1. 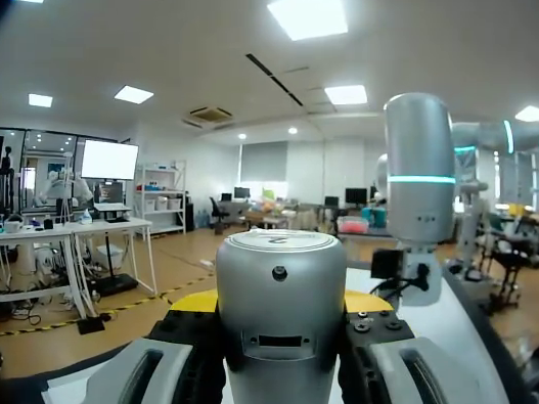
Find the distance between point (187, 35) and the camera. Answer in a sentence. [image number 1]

Measured from the camera, point (187, 35) is 1.66 m away.

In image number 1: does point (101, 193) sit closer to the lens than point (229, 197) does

yes

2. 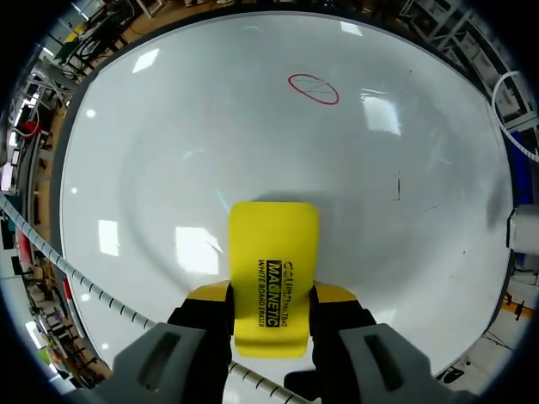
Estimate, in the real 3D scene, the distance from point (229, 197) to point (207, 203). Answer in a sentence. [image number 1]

Measured in 3D, the distance from point (229, 197) to point (207, 203) is 0.67 m.

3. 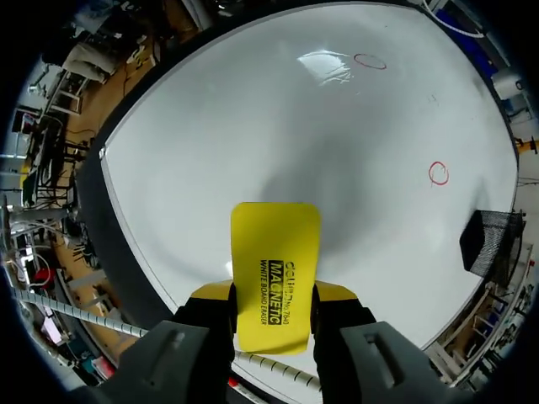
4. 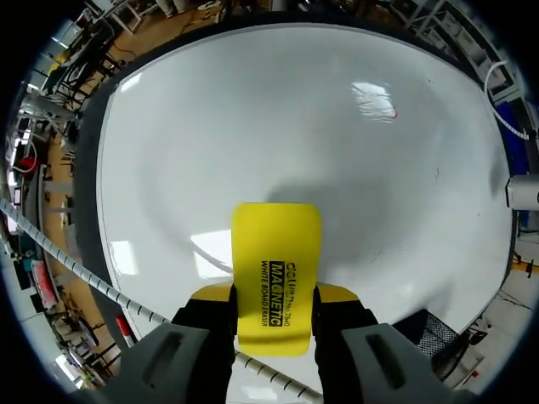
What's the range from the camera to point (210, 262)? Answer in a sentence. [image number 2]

Point (210, 262) has a depth from the camera of 0.12 m.

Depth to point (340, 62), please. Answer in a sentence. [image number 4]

Point (340, 62) is at a depth of 0.15 m.

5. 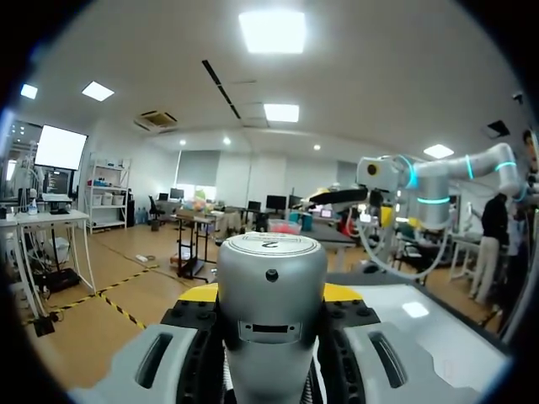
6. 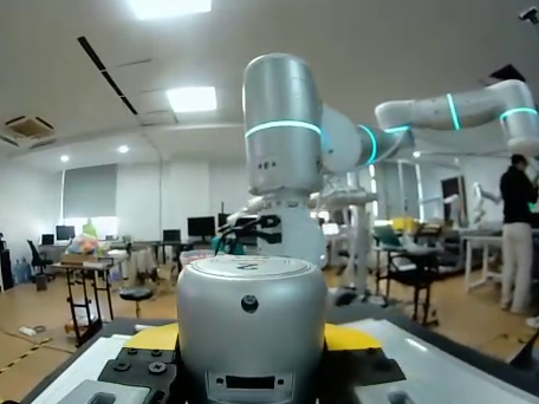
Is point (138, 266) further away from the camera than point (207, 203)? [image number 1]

no

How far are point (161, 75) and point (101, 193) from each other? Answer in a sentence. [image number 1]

A string stretched from point (161, 75) to point (101, 193) would measure 1.82 m.

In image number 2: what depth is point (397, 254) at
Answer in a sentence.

Point (397, 254) lies at roughly 0.12 m from the camera.

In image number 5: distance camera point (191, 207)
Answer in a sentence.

The camera is separated from point (191, 207) by 1.92 m.

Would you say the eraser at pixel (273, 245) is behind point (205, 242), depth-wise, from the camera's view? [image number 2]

no

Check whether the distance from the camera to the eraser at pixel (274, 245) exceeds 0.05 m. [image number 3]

yes

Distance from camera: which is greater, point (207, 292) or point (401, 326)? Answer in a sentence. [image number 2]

Ranking point (207, 292) and point (401, 326) by depth, the farther comes out as point (401, 326).

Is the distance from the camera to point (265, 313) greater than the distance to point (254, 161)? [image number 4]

no

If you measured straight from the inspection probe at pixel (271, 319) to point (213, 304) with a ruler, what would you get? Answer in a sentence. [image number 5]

The distance of the inspection probe at pixel (271, 319) from point (213, 304) is about 0.03 m.

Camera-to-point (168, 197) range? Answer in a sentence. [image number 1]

Relative to the camera, point (168, 197) sits at a depth of 4.80 m.

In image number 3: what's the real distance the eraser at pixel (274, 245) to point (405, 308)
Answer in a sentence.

The actual distance between the eraser at pixel (274, 245) and point (405, 308) is close to 0.20 m.

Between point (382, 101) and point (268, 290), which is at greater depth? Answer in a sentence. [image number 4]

Looking at point (382, 101) and point (268, 290), the one further back is point (382, 101).

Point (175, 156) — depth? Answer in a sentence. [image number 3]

Point (175, 156) appears at a camera distance of 0.16 m.

